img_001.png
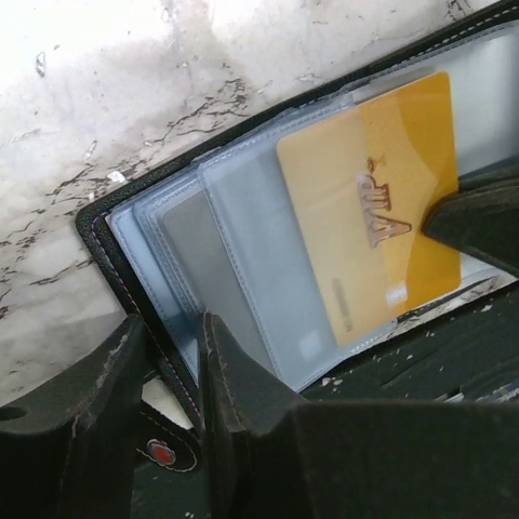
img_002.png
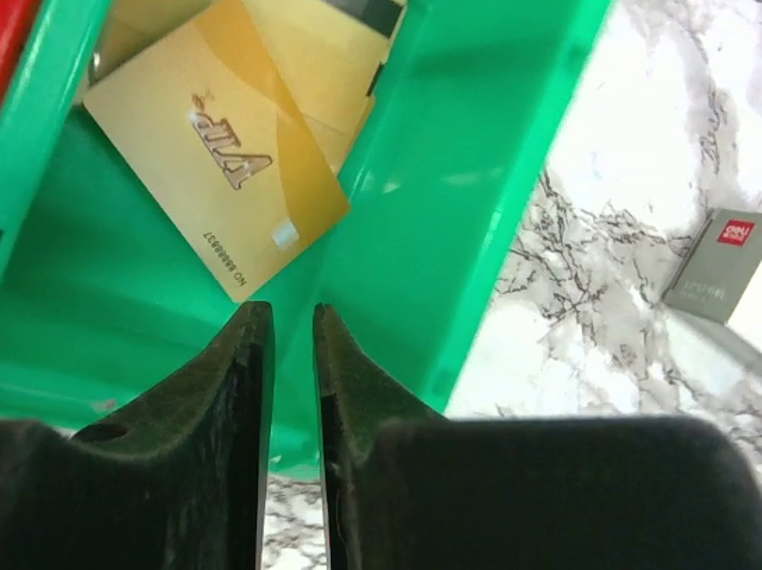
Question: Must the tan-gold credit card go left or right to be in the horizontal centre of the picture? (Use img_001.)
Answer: Left

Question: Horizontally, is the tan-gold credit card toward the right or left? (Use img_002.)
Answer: Left

